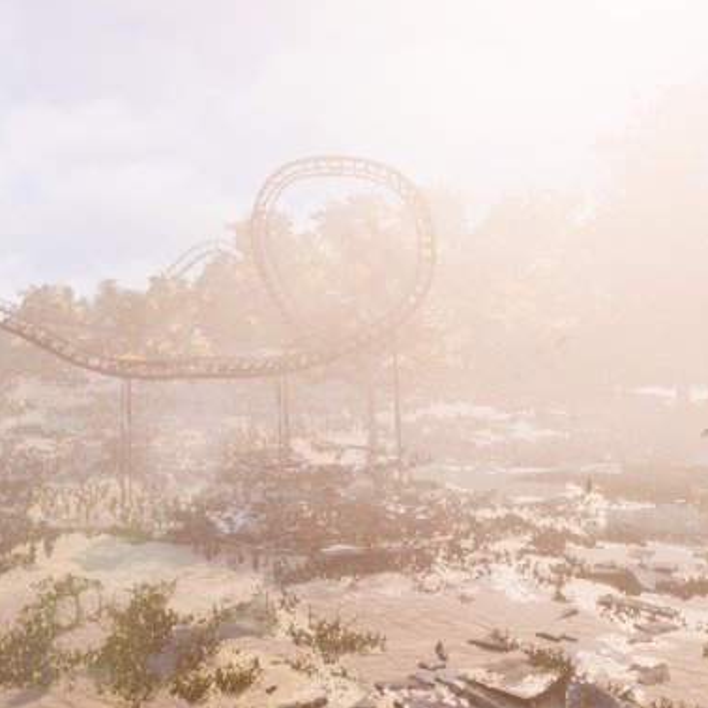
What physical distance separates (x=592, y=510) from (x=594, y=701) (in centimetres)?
2095

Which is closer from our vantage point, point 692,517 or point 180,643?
point 180,643

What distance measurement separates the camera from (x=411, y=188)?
136 ft

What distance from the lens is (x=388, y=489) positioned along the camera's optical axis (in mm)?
40739

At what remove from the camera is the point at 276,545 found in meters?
27.9

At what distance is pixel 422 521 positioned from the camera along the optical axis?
101 ft

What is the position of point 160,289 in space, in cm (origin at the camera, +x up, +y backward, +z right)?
(636, -5717, -1937)

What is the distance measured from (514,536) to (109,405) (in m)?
51.2

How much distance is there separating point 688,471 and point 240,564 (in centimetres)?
3483

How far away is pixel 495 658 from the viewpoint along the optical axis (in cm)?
1701

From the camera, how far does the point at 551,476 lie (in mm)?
44339

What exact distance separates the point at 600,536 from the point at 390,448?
2734 cm

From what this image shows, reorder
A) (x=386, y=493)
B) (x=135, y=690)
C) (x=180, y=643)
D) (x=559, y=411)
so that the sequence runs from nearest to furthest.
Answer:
(x=135, y=690)
(x=180, y=643)
(x=386, y=493)
(x=559, y=411)

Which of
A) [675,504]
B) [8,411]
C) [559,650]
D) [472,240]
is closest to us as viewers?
[559,650]

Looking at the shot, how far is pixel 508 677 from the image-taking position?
15583 millimetres

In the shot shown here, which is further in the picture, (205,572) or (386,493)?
(386,493)

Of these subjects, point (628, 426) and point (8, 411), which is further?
point (628, 426)

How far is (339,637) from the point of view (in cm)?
1806

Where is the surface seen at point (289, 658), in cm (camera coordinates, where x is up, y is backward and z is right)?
(-829, -1620, -184)

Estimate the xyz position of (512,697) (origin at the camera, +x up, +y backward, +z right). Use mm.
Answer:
(-7938, -14514, 3522)

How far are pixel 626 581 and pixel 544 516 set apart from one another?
423 inches

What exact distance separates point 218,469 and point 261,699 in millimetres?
36985

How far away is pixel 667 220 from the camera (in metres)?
72.0
